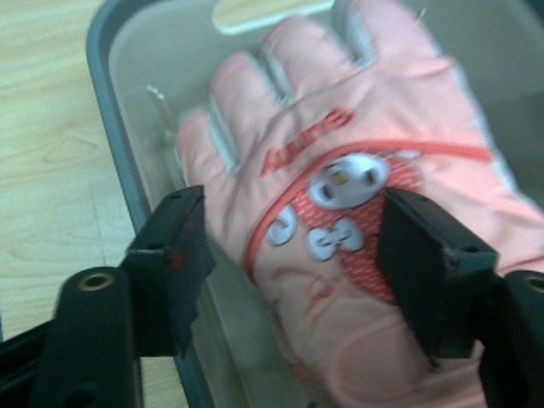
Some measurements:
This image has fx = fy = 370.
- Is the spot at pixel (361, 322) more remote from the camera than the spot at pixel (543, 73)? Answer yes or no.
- No.
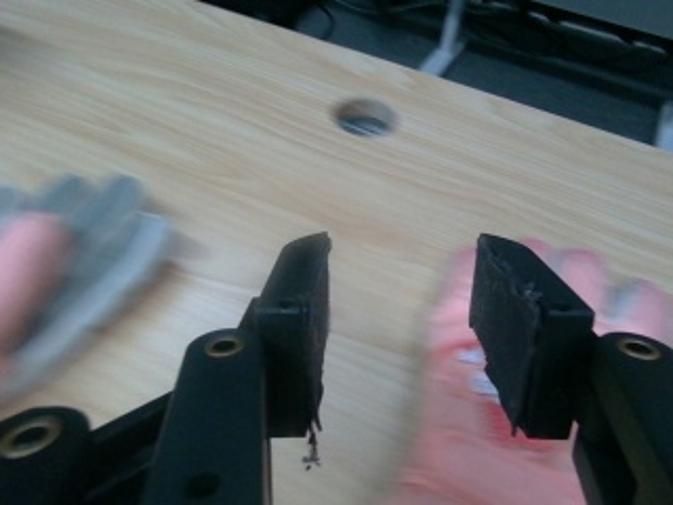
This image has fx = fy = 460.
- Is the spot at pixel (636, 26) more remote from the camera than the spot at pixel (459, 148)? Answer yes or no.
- Yes.
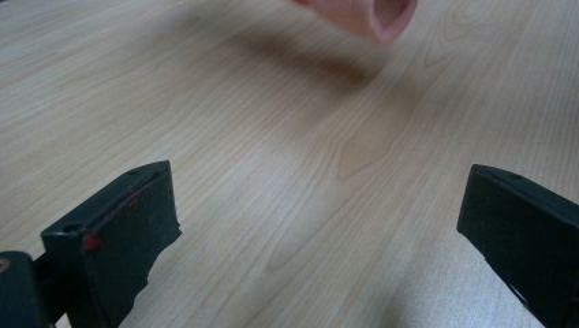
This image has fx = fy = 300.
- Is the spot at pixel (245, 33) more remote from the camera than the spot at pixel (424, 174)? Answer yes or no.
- Yes.
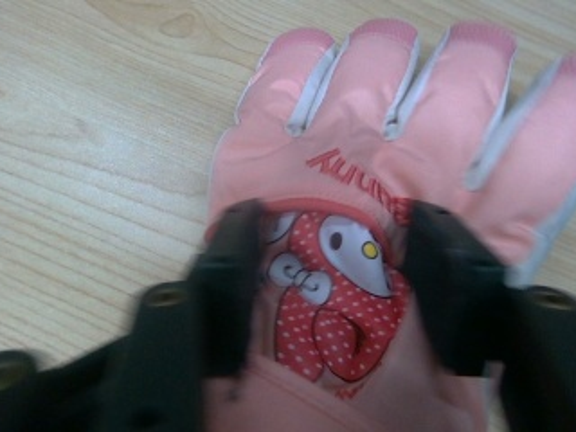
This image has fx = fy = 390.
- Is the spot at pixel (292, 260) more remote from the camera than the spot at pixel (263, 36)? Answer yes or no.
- No.
